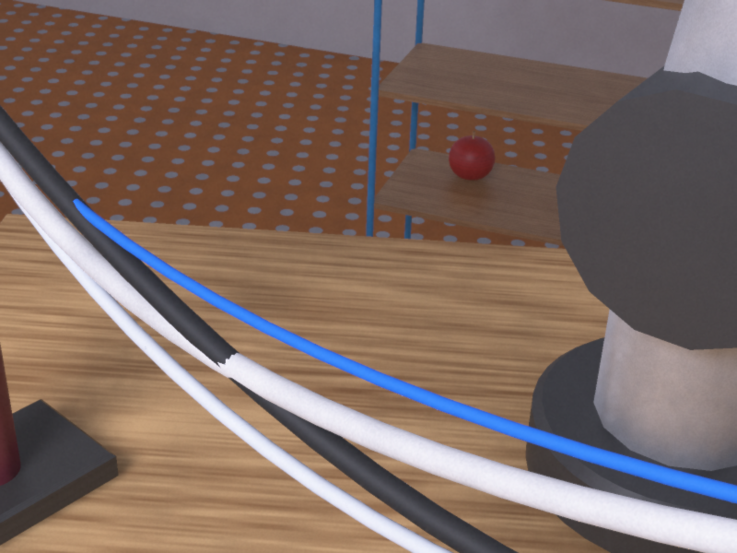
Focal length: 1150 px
- the depth at the point at 89,291 in centimeters? A rough figure will do.
- Roughly 36 centimetres.
- From the camera, how far is the point at 540,215 in centimeters? A rough figure will do.
- I'd say 143 centimetres.
- How far from the camera would you say the point at 536,115 is in centimeters? A rough figure will do.
- 131 centimetres or so.
- Q: distance between the point at 540,215 and the point at 536,115 in centimeters? A rough figure will do.
- Approximately 16 centimetres.
- Which has the larger depth value, the point at 265,137 or the point at 242,426?
- The point at 265,137 is further.
